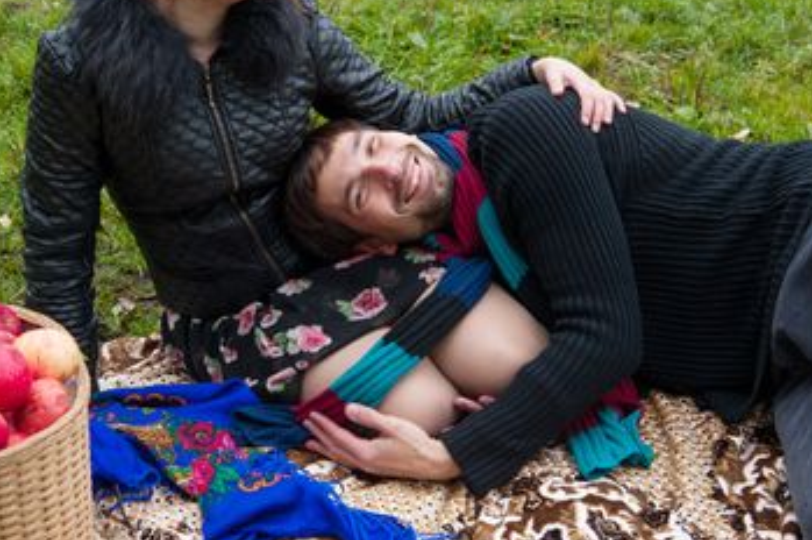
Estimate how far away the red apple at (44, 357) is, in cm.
246.7
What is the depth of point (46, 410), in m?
2.35
